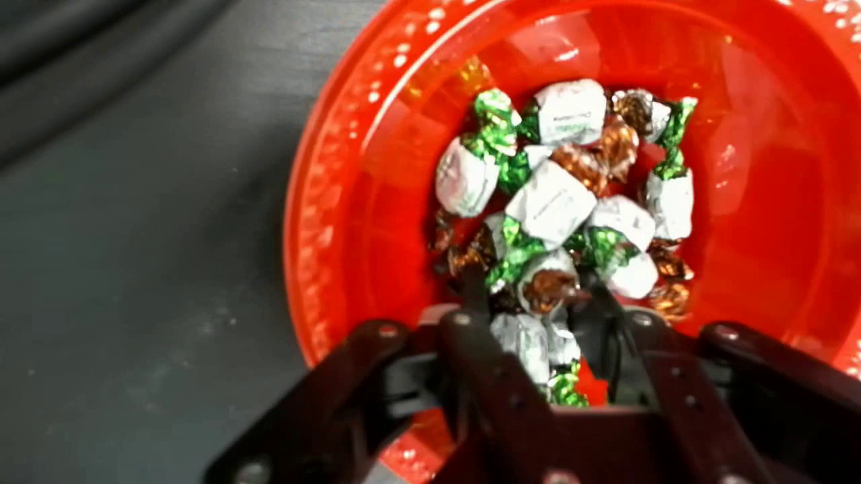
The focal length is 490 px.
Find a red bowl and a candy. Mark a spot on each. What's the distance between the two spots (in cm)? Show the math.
Red bowl: at (757, 56), depth ≈ 14.2 cm
Candy: at (566, 109), depth ≈ 15.0 cm
Offset across the image ≈ 5.5 cm
Depth offset = 15.0 − 14.2 = 0.8 cm
Straight-line distance = √(offset across the image² + depth offset²) = √(5.5² + 0.8²) = 5.6 cm
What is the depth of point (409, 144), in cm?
14.4
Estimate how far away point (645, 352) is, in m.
0.106
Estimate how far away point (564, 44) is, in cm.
14.4
